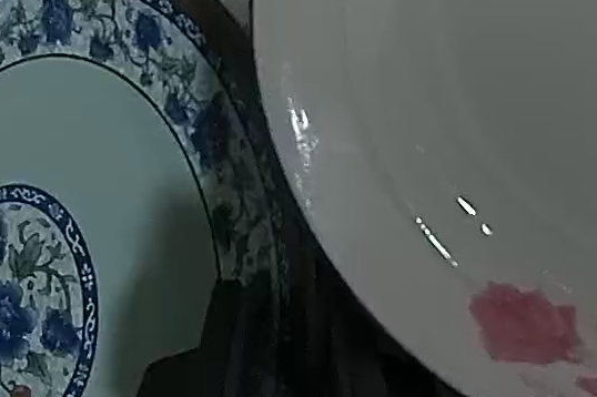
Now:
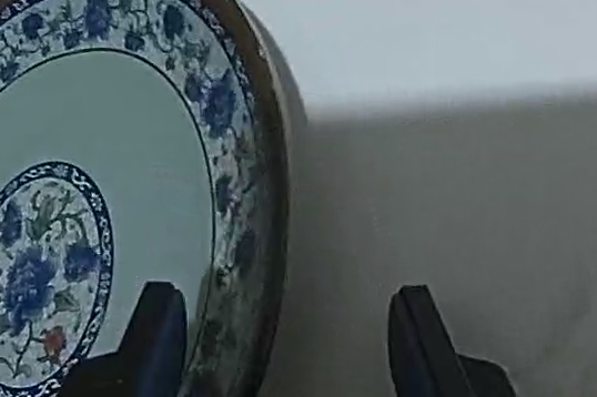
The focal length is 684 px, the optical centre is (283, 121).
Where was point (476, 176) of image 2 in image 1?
out of view
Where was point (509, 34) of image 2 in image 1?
out of view
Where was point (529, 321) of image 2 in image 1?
out of view
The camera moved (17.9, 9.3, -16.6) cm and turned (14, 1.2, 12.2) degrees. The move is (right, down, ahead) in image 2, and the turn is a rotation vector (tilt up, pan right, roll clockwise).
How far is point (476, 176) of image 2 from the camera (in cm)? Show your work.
Match in image 1: out of view, so can't triangulate
Depth by eye ~ 13.5 cm
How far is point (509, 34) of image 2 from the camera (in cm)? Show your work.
Match in image 1: out of view, so can't triangulate
Depth by eye ~ 14.3 cm
